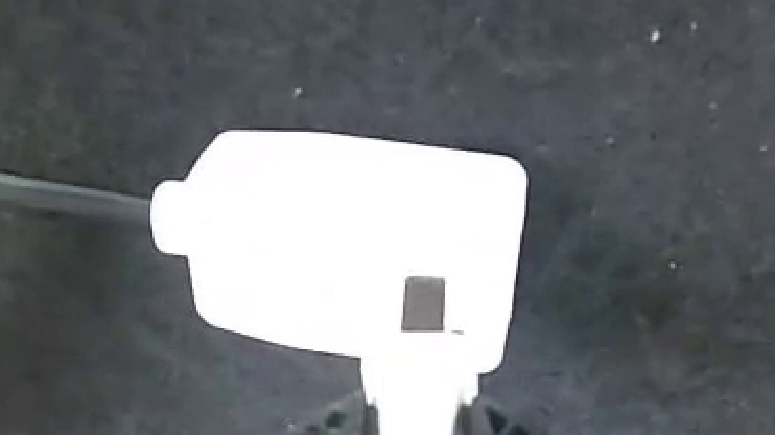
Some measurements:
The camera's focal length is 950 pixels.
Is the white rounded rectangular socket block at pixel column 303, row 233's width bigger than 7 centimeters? no
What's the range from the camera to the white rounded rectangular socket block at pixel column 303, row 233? about 14 centimeters
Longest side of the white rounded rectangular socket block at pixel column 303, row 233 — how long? about 6 centimeters
